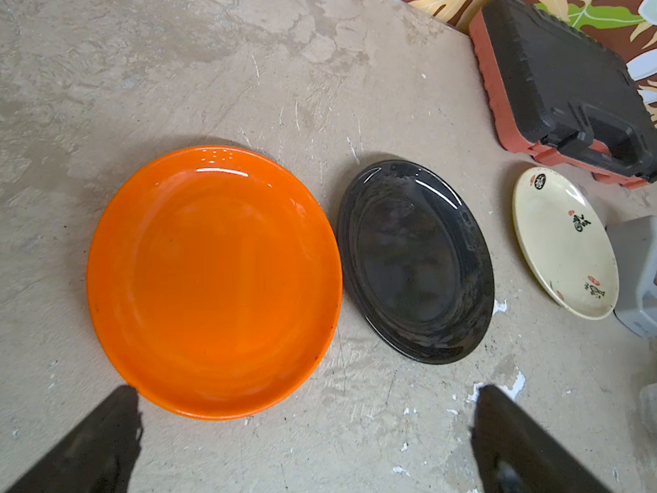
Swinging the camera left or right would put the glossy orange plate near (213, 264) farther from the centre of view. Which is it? right
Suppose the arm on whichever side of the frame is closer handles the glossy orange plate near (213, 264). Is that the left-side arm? yes
